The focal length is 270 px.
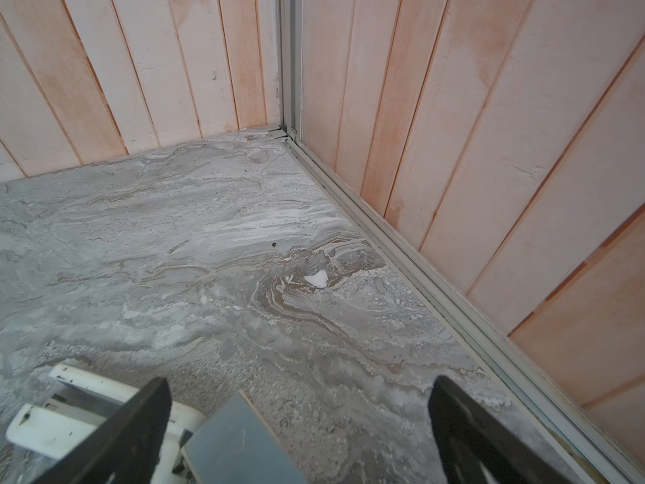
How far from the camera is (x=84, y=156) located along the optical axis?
37.9 centimetres

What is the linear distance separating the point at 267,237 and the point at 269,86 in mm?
291

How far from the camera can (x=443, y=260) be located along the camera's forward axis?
0.998ft

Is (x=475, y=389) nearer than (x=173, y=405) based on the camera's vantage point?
No

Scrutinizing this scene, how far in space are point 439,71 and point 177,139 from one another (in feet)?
1.278

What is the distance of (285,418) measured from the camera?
178 millimetres

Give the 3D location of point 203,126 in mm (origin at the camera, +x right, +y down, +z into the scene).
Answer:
(-201, -181, 435)

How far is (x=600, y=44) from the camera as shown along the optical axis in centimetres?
16.5

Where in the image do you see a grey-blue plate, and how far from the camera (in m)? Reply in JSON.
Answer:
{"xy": [241, 440], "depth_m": 0.129}

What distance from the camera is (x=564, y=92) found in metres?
0.183

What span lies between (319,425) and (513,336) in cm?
19.6

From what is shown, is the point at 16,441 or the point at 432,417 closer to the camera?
the point at 432,417

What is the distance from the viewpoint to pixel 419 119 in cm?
28.0

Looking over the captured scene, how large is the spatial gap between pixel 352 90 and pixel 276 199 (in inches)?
6.45

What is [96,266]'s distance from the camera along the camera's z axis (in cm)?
25.3

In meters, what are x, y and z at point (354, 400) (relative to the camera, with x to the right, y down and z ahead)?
(0.021, 0.102, 0.189)

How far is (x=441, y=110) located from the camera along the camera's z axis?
0.257 meters

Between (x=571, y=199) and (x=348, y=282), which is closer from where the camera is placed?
(x=571, y=199)
